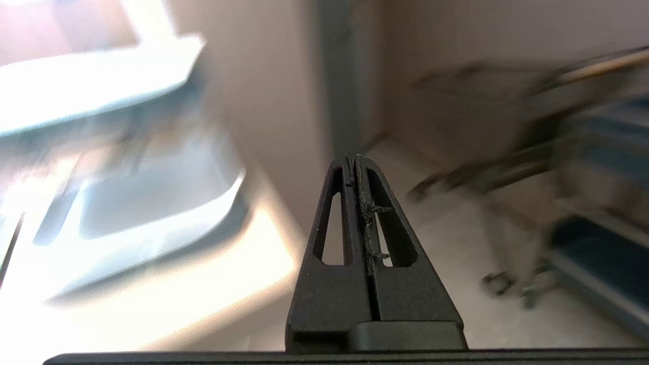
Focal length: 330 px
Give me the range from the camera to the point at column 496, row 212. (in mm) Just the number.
1752
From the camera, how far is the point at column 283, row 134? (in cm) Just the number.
110.1
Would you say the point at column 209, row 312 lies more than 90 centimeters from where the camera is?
No.
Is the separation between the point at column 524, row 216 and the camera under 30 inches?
No.
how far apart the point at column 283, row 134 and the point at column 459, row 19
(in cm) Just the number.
108.1
